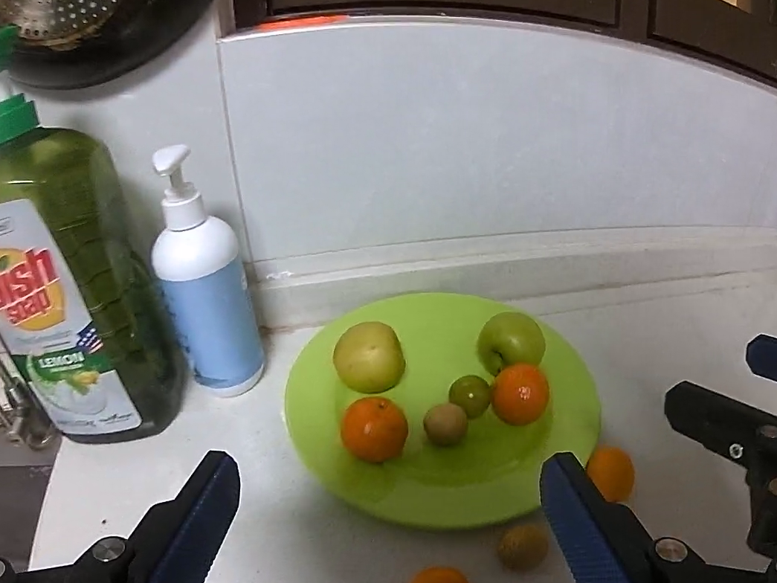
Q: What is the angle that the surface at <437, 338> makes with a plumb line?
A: 76 deg.
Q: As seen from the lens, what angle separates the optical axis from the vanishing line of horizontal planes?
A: 34 deg.
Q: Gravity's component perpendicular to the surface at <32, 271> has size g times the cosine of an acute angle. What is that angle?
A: 89 deg.
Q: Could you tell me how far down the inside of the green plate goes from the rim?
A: 1.5 cm.
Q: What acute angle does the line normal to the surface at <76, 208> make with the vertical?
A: 82 deg.
